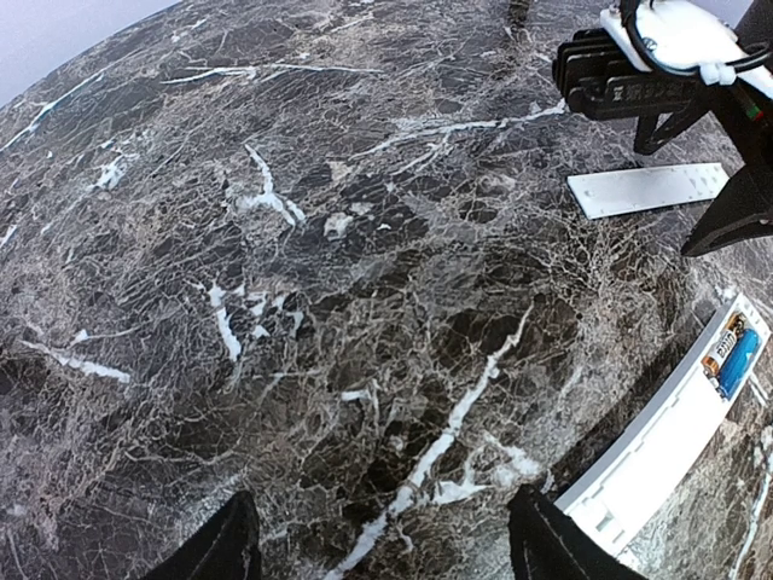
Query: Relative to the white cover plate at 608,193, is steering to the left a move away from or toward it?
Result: away from
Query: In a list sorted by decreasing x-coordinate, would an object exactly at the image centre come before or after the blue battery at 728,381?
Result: after
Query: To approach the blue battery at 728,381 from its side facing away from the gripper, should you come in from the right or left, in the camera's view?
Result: right
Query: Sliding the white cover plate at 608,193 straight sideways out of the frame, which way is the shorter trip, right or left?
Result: right
